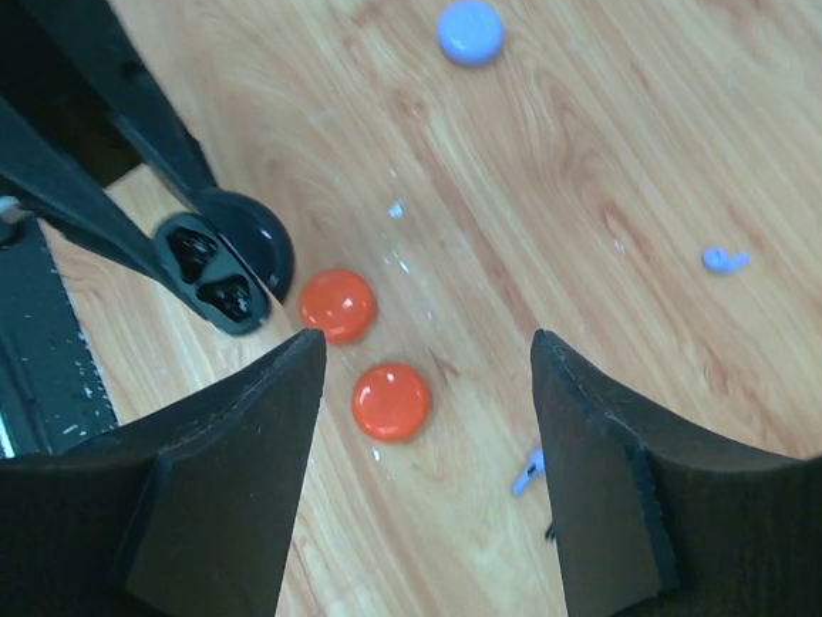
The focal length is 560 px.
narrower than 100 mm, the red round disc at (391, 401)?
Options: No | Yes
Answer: Yes
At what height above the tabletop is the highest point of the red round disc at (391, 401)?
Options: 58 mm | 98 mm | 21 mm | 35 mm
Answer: 21 mm
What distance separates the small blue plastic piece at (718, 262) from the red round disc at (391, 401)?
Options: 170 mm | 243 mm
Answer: 243 mm
